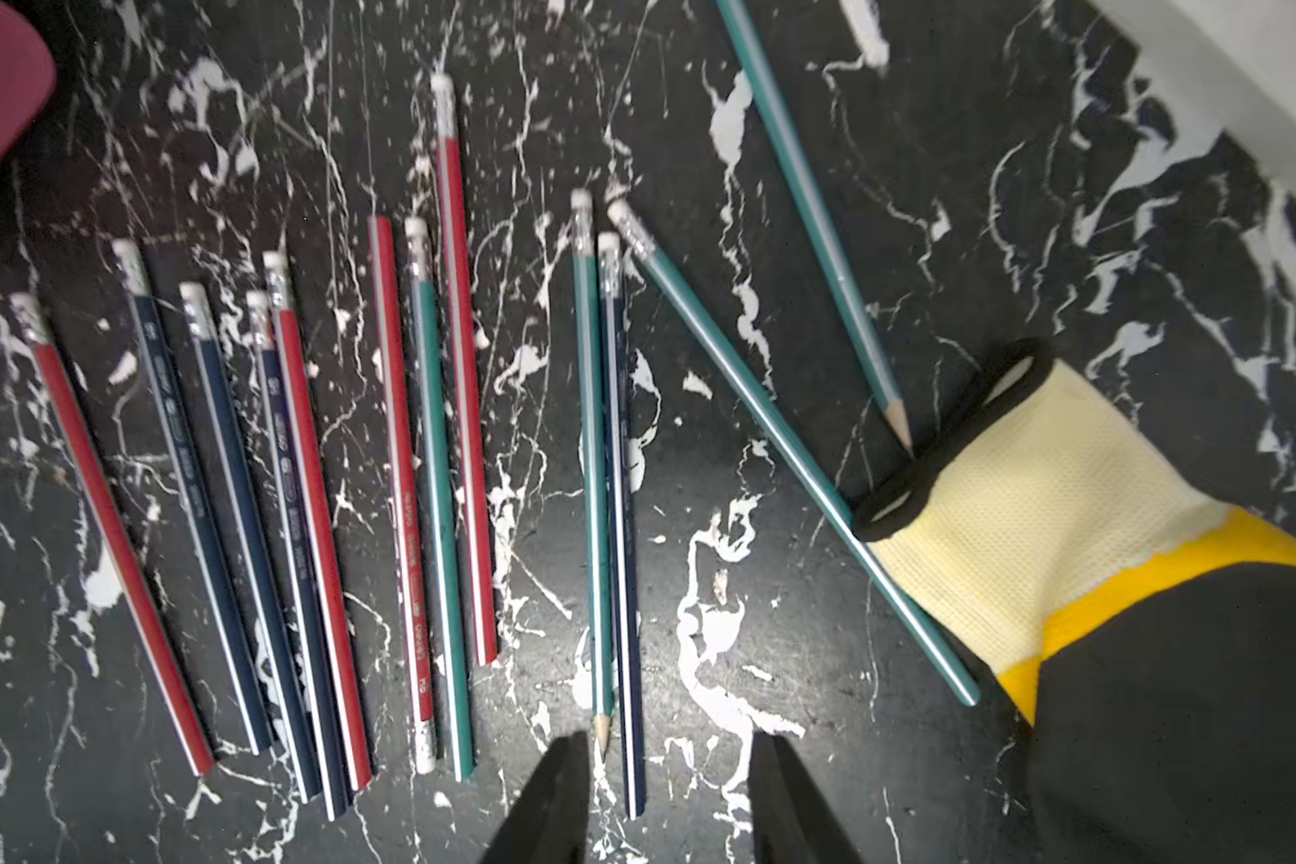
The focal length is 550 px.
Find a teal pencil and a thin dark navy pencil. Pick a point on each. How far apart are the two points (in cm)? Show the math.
Teal pencil: pixel (425, 298), depth ≈ 18.9 cm
Thin dark navy pencil: pixel (147, 319), depth ≈ 20.5 cm
Offset in the image plane ≈ 11.1 cm
Depth offset = 20.5 - 18.9 = 1.6 cm
Straight-line distance = sqrt(offset in the image plane^2 + depth offset^2) = sqrt(11.1^2 + 1.6^2) = 11.2 cm
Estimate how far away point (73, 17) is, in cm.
20.3
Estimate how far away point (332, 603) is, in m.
0.206
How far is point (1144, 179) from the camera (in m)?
0.161
